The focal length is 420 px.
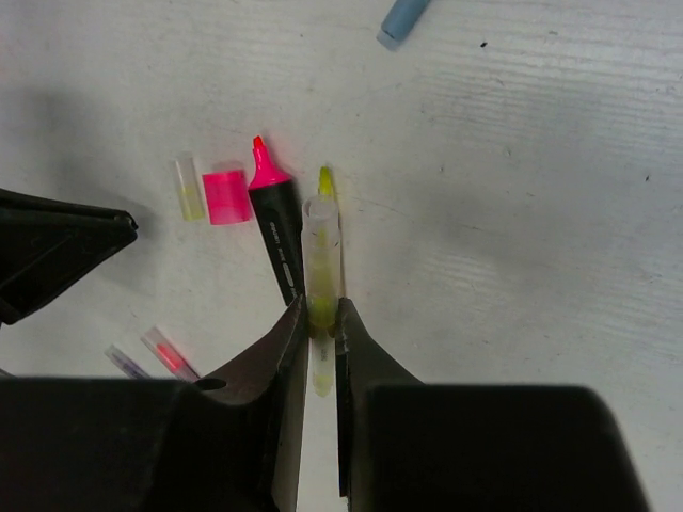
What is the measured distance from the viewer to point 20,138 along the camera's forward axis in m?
0.336

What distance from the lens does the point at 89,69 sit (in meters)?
0.280

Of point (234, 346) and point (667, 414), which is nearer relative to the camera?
point (667, 414)

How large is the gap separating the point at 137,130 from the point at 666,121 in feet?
0.948

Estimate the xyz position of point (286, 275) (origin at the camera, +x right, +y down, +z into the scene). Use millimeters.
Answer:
(-32, 8, 242)

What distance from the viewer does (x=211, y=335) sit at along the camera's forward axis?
1.004 feet

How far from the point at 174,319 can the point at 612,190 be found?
29.2cm

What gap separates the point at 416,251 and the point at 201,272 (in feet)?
0.513

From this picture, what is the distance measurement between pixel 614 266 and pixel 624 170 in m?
0.041

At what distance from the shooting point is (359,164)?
217 mm

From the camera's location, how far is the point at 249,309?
282 millimetres

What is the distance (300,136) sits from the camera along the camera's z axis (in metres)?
0.226

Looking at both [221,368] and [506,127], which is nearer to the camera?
[221,368]

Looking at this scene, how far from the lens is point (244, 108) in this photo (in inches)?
9.28

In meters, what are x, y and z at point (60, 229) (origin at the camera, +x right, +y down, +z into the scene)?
(-0.167, -0.019, 0.245)

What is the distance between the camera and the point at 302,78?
21.6cm

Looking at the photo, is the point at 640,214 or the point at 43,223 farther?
the point at 43,223
